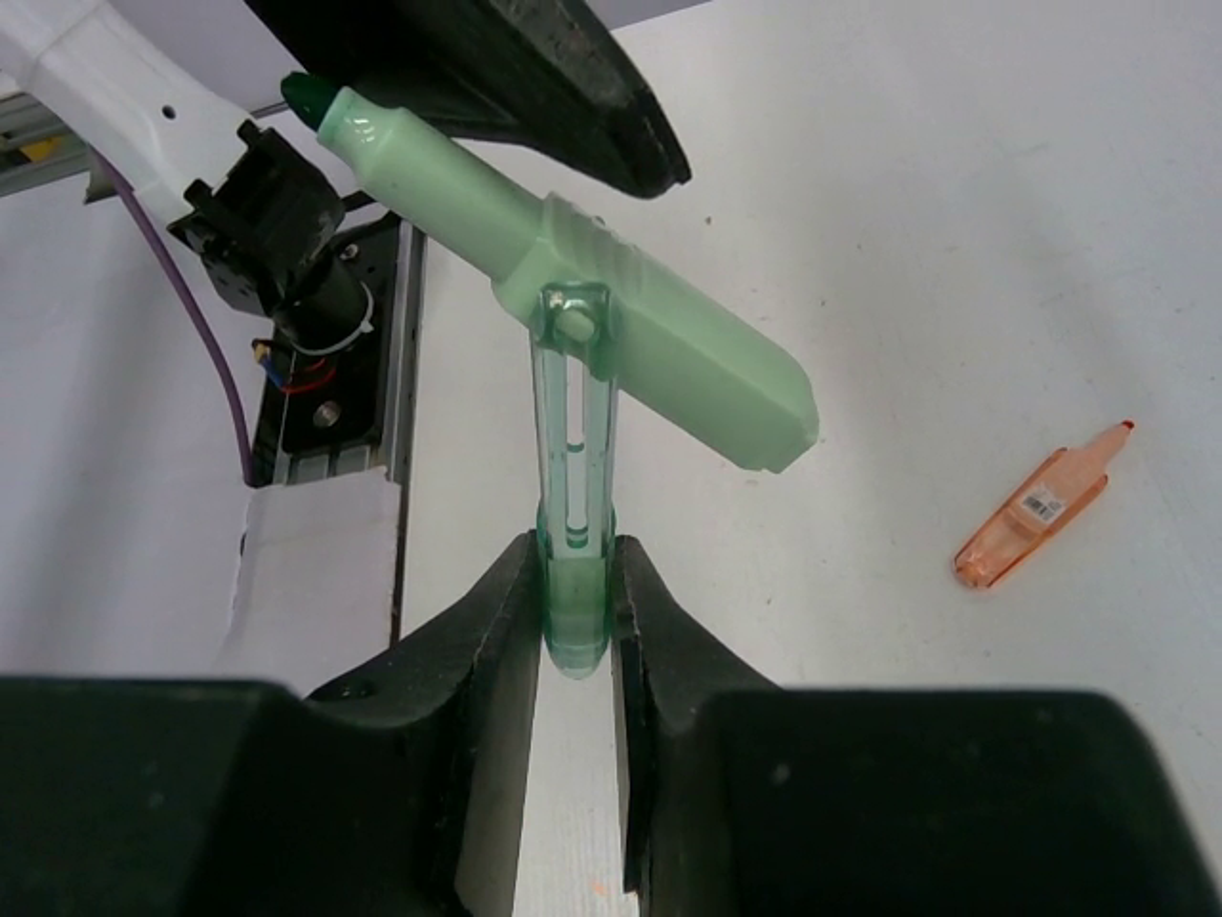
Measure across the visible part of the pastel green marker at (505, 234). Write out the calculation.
True span ~ 9.4 cm
Edge pixels: (284, 85), (814, 443)
Span in the image = sqrt((814 - 284)**2 + (443 - 85)**2) = 640 px
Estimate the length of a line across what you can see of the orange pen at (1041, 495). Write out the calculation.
True span ~ 2.6 cm
Edge pixels: (1026, 480), (1068, 522)
Span in the image = sqrt((1068 - 1026)**2 + (522 - 480)**2) = 59 px
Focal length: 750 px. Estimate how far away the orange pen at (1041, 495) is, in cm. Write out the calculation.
Depth = focal length * true span / span in the image = 750 * 2.6 / 59 = 33.1 cm
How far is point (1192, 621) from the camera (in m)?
0.320
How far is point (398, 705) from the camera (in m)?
0.068
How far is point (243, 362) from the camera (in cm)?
55.8
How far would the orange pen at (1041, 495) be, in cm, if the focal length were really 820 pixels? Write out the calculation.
Depth = focal length * true span / span in the image = 820 * 2.6 / 59 = 36.1 cm
